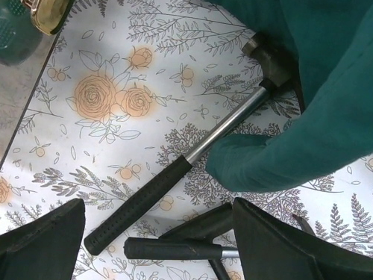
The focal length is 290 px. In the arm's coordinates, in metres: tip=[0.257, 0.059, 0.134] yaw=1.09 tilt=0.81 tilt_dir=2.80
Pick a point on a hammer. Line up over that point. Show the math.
Hammer: pixel (169, 175)
Spot straight below the gripper: (178, 180)
Offset right in the image: about -0.008 m
Offset up in the image: about 0.004 m
Image right, in the arm's axes = (cos(yaw), sin(yaw)) = (cos(1.09), sin(1.09)) = (0.462, 0.887)
Image up, in the arm's axes = (-sin(yaw), cos(yaw)) = (-0.887, 0.462)
Move = offset right * image right + offset up * image up = -0.008 * (0.462, 0.887) + 0.004 * (-0.887, 0.462) = (-0.007, -0.005) m
Goal = tip + move = (0.257, 0.059) + (-0.007, -0.005) = (0.250, 0.054) m
Length of the move = sqrt((-0.007)^2 + (-0.005)^2) = 0.009 m
Lined up before moving (within 0.02 m)? 0.009 < 0.02, so yes
